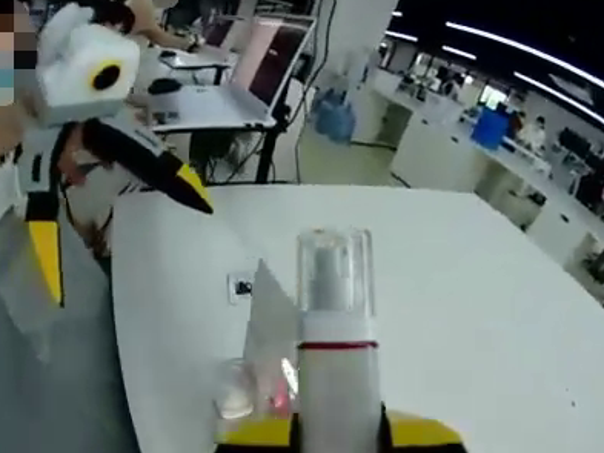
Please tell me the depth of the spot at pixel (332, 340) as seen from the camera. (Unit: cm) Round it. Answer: Close to 10 cm.
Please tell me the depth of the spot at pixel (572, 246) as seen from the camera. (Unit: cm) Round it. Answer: Close to 160 cm.
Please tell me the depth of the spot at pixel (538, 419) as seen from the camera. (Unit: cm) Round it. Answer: Close to 31 cm.
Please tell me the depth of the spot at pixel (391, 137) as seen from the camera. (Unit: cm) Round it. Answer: Close to 376 cm.
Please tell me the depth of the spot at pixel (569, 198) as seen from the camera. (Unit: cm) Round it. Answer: Close to 219 cm.
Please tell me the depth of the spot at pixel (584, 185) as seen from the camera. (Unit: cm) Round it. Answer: Close to 274 cm.
